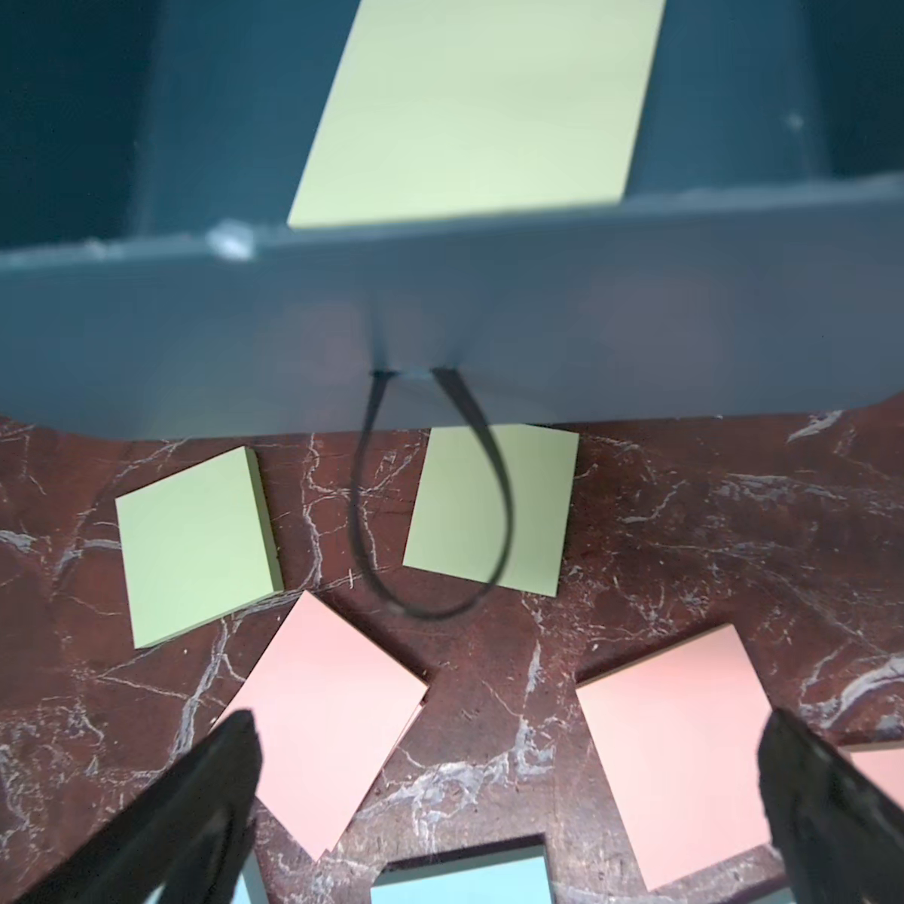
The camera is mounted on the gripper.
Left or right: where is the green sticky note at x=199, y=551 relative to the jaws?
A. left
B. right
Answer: A
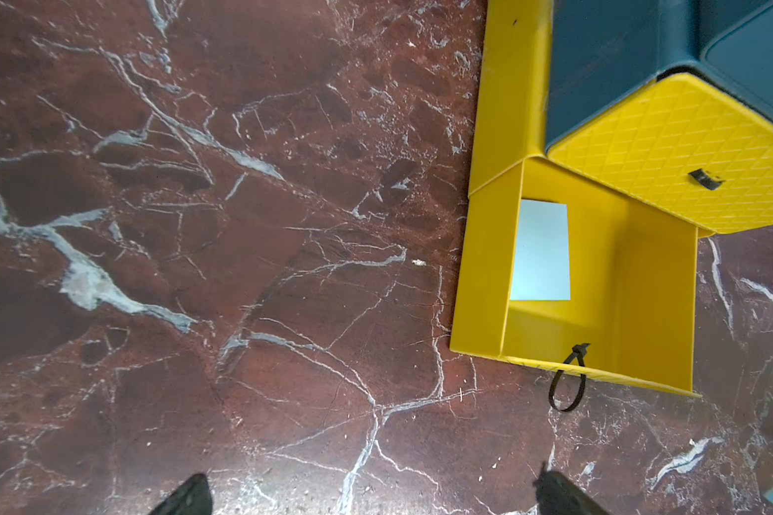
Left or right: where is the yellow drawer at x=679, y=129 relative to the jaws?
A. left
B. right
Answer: B
